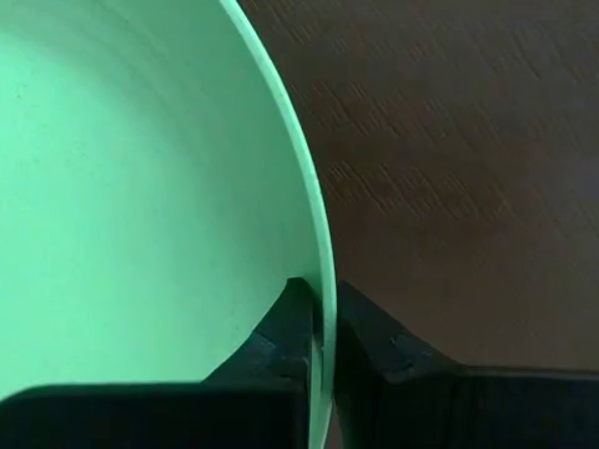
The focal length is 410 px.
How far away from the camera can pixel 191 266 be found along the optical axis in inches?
4.91

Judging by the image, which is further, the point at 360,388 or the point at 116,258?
the point at 116,258

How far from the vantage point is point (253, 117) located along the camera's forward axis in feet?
0.34

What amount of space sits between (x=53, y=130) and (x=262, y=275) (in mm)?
78

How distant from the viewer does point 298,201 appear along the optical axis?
0.332 ft

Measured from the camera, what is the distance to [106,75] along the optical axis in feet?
0.37

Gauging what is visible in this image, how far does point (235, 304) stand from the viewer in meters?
0.12

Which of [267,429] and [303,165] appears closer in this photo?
[267,429]

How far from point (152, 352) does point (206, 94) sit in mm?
84

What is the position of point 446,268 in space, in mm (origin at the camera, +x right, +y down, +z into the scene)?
(51, 16, 145)

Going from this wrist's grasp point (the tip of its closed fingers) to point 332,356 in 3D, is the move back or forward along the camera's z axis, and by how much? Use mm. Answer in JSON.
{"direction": "back", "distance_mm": 23}

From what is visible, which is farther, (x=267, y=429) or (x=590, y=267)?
(x=590, y=267)

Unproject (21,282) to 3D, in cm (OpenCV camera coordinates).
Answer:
(-9.3, 1.9, 12.8)

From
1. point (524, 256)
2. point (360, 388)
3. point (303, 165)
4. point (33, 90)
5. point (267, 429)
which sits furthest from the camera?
point (524, 256)

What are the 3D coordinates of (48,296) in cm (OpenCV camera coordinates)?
(-8.4, 2.4, 12.9)

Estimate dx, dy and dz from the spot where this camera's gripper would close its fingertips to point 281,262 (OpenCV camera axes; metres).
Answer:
(-0.009, -0.008, 0.002)

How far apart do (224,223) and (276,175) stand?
1.00 inches

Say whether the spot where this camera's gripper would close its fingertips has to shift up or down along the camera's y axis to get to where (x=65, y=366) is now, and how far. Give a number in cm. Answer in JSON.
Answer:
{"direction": "down", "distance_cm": 2.9}

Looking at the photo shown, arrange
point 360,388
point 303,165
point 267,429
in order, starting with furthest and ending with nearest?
point 303,165, point 360,388, point 267,429

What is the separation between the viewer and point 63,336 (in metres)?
0.13

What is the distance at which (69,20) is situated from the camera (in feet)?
0.36

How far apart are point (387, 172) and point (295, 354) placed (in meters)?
0.09

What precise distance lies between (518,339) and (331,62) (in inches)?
4.70

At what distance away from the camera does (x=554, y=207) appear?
138mm

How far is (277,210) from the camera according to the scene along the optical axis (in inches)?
4.27

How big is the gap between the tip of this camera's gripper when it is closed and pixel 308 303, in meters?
0.02
